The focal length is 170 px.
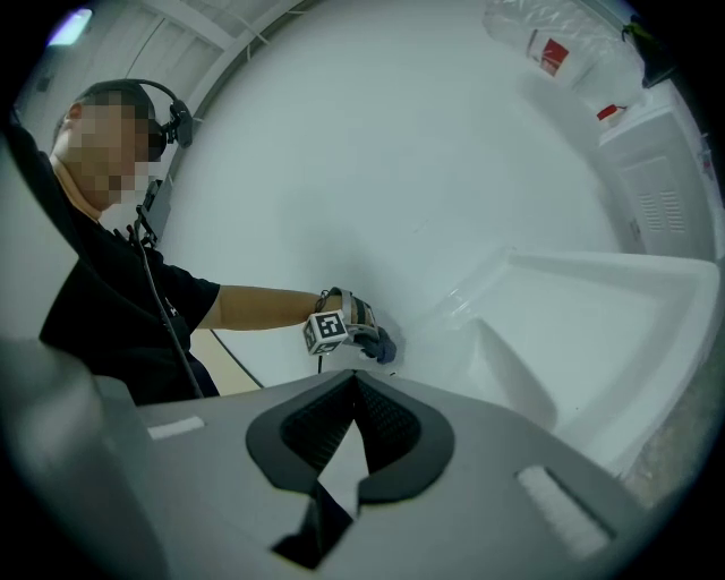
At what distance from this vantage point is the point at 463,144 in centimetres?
39.3

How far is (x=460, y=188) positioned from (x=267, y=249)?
2.468 feet

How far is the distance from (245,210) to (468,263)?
93.8 centimetres

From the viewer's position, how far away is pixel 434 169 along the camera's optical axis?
1.441 ft

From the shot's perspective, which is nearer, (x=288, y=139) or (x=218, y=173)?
(x=288, y=139)

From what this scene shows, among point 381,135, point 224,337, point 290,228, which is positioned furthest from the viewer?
point 224,337

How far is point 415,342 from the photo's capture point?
49.2 centimetres

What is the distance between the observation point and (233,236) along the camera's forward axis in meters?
0.725

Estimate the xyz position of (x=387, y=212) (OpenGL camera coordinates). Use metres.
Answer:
(0.085, 0.235, -0.507)

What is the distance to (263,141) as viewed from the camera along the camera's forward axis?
586 mm

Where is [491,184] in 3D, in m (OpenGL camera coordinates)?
(0.392, 0.312, -0.395)

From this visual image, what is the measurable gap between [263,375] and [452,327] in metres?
0.998

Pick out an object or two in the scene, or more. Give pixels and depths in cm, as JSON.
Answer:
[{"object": "cloth", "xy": [381, 346], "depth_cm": 41.7}]

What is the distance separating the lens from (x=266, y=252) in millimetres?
679

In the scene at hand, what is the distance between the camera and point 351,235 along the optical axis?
557 mm

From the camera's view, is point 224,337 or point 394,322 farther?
point 224,337

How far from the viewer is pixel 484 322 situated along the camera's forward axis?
0.333 metres

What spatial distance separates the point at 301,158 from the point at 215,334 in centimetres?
119.2
